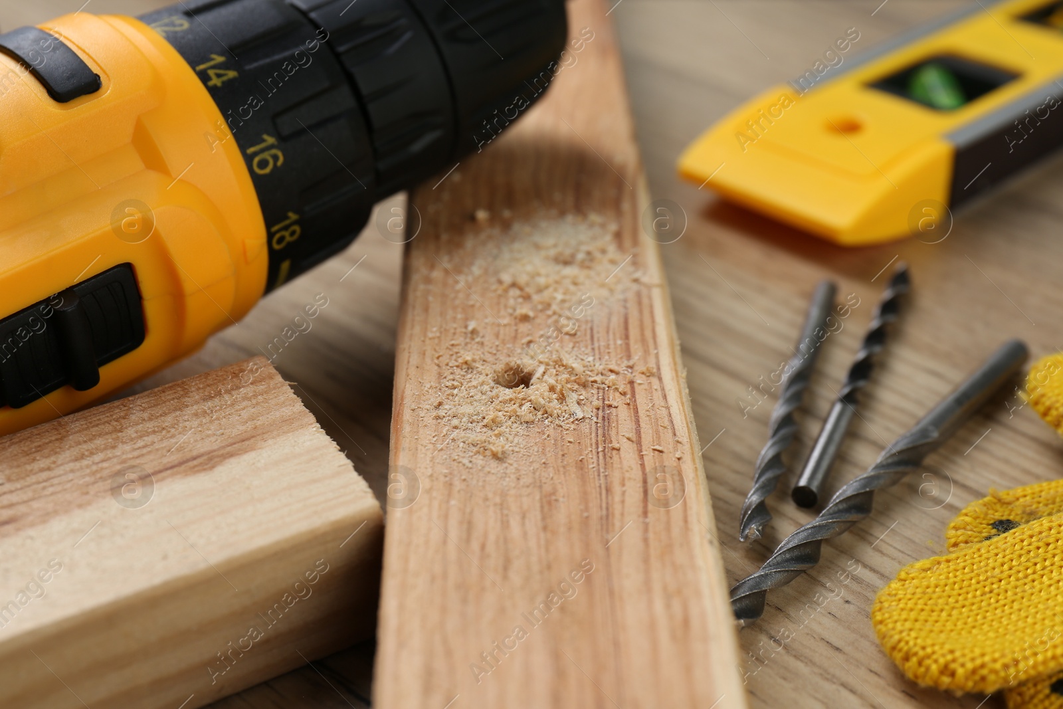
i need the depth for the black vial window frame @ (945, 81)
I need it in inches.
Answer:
Roughly 17 inches from the viewpoint.
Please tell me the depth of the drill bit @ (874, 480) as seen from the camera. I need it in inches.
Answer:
The camera is 13 inches from the drill bit @ (874, 480).
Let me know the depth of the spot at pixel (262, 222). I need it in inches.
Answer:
It's about 13 inches away.
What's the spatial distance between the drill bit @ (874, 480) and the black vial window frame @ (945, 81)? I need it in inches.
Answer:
~7 inches
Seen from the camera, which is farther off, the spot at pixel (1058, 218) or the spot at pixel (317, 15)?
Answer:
The spot at pixel (1058, 218) is the more distant one.
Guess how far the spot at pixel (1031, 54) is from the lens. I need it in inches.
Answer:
About 17 inches from the camera.
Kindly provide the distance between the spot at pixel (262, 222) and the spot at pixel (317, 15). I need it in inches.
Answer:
My estimate is 2 inches.
